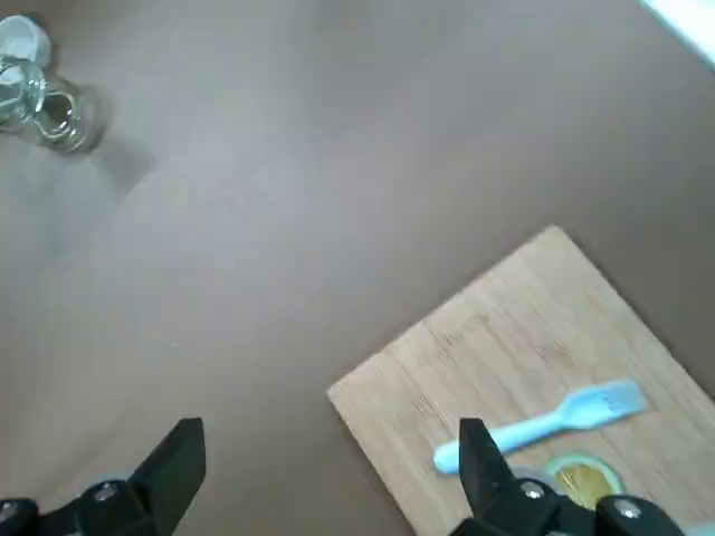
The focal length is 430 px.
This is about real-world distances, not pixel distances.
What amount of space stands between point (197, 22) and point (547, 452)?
21.28 inches

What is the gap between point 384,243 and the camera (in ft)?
1.282

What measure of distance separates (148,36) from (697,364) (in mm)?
618

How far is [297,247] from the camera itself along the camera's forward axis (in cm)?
41.6

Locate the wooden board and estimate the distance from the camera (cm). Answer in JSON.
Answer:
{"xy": [508, 357], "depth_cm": 34.3}

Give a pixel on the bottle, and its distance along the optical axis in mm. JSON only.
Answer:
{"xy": [50, 113], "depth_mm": 486}

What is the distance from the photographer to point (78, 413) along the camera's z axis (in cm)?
48.0

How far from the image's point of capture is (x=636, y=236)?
333mm

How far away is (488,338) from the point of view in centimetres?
34.9

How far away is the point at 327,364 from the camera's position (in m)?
0.399

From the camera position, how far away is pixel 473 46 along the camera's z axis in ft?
1.245

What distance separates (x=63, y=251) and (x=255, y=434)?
0.318 metres

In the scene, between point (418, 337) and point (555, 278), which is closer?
point (555, 278)

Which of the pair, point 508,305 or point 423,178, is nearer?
point 508,305

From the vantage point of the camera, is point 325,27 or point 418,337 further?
point 325,27

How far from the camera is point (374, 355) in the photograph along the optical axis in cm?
37.8

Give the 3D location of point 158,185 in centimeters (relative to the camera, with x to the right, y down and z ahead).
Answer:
(-21.9, -9.2, 46.9)

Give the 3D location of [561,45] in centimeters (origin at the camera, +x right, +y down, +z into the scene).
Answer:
(16.9, -18.8, 35.8)

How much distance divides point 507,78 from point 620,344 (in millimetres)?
235
